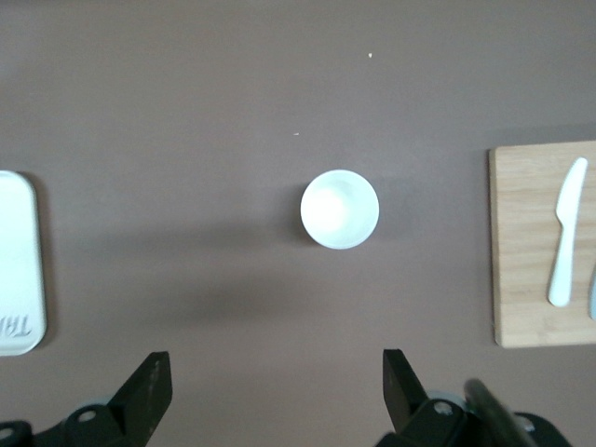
Q: Find the distance between the small white plastic knife @ (568,204) and the camera. Give it in centimetres. Number only.
A: 41.3
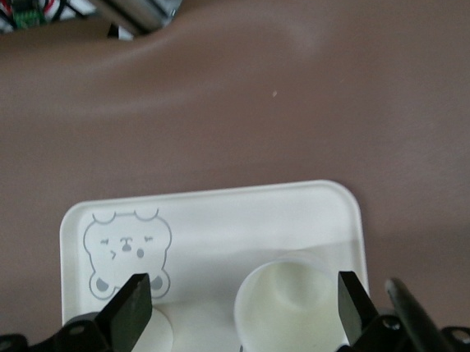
Q: Find the distance between the white cup @ (285,305) and the camera. Give it in centimetres. Number only.
A: 29.3
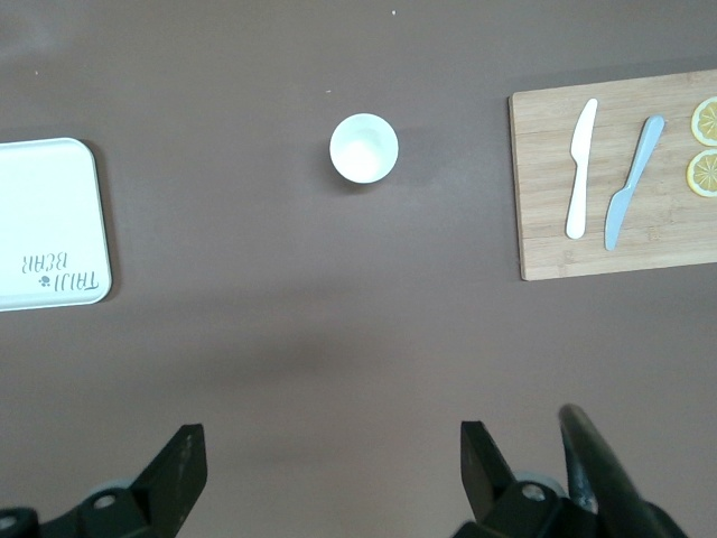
Q: Find the distance between the white cup and the camera. Give it in centimetres. Number only.
A: 52.5
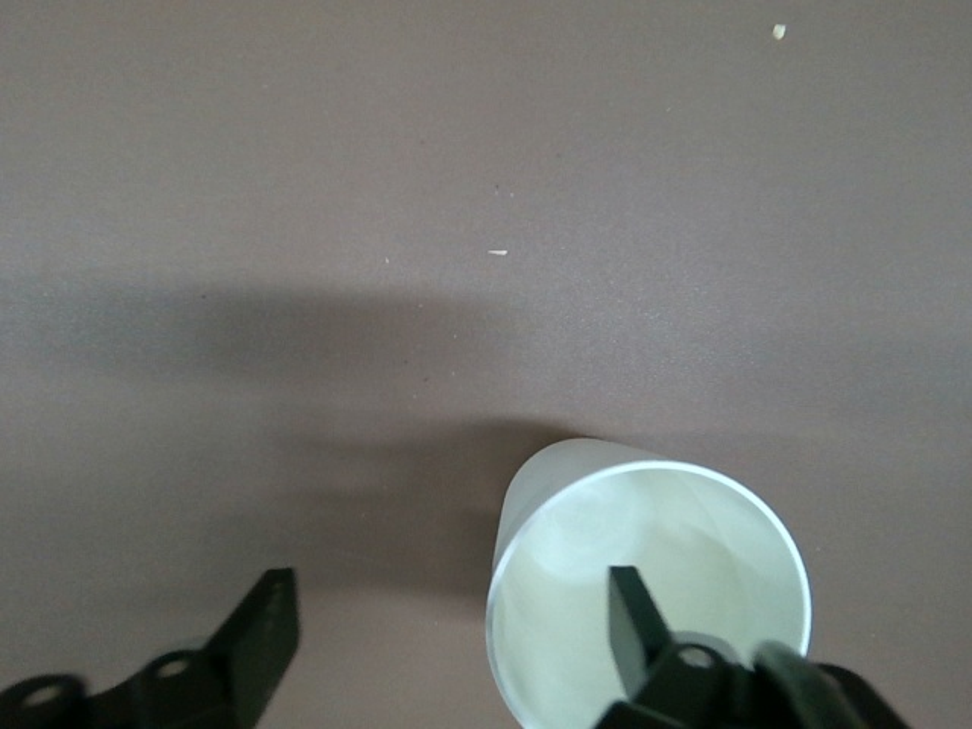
Q: Find the distance between the white cup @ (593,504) and the camera. Give it in centimetres. Number only.
A: 20.8
